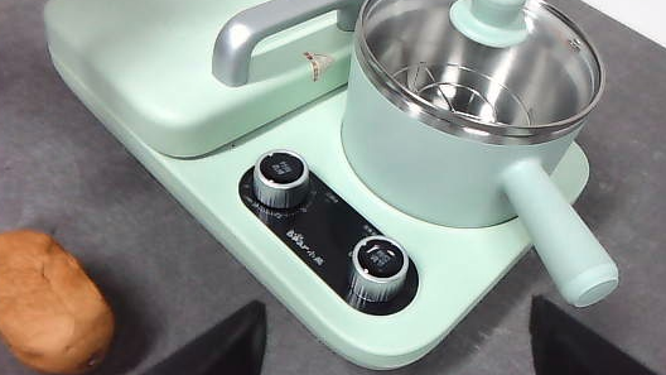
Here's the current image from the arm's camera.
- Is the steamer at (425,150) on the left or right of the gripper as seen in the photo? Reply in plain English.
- Horizontally, the steamer at (425,150) is offset from the gripper to the right.
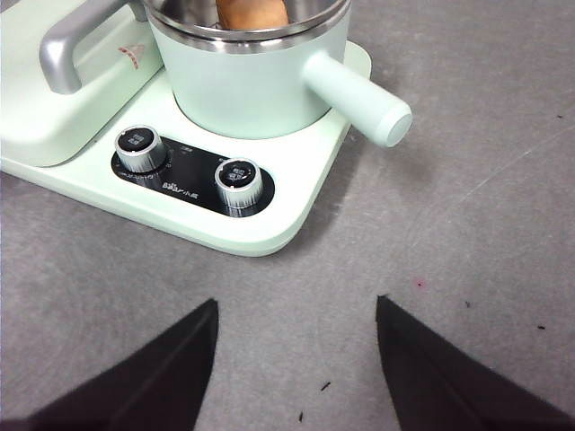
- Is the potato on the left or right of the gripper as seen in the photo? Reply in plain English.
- Horizontally, the potato is offset from the gripper to the left.
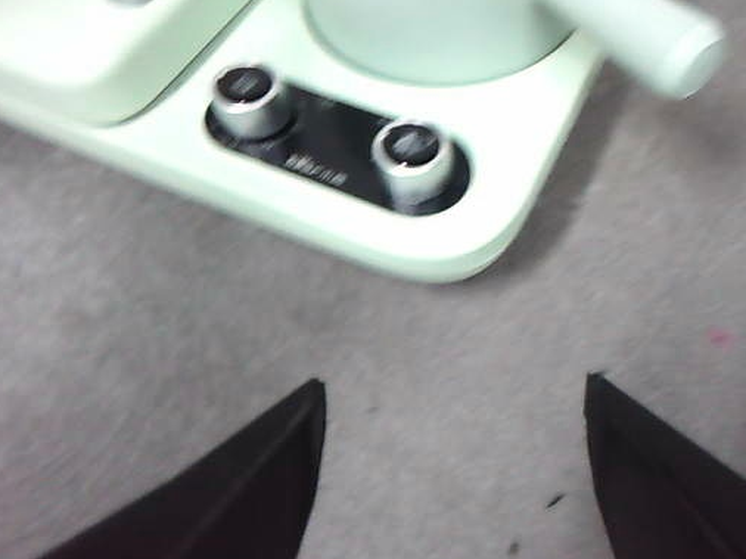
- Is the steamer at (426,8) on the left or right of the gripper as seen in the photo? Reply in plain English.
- Horizontally, the steamer at (426,8) is offset from the gripper to the left.
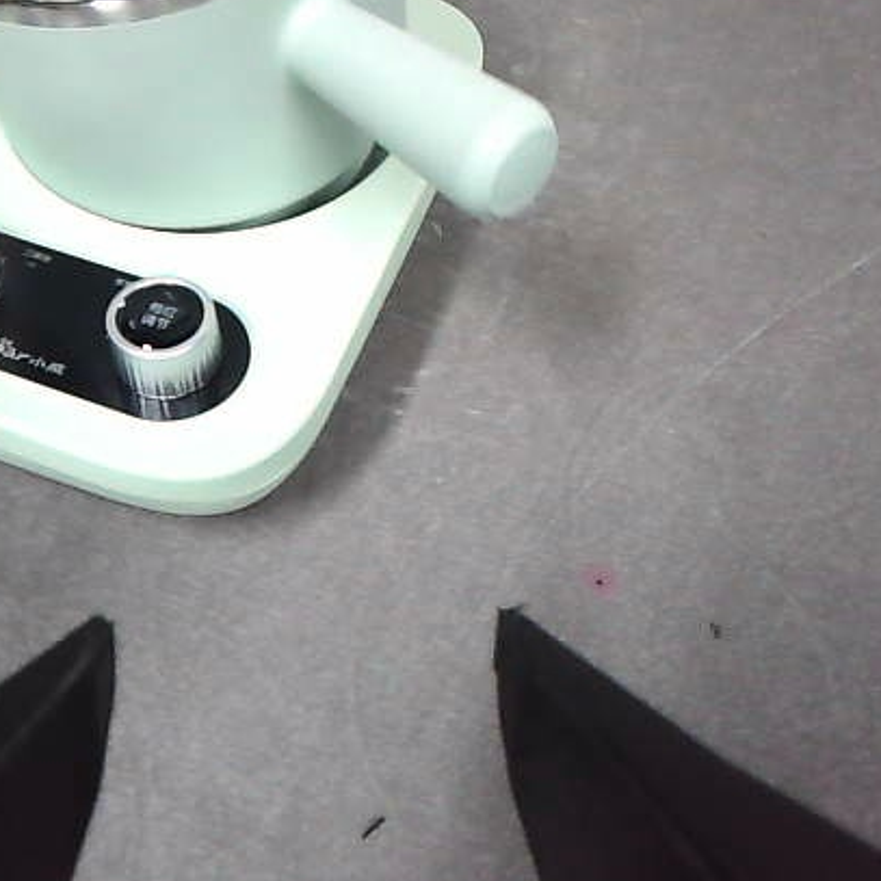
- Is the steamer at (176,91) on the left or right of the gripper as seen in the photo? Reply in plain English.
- Horizontally, the steamer at (176,91) is offset from the gripper to the left.
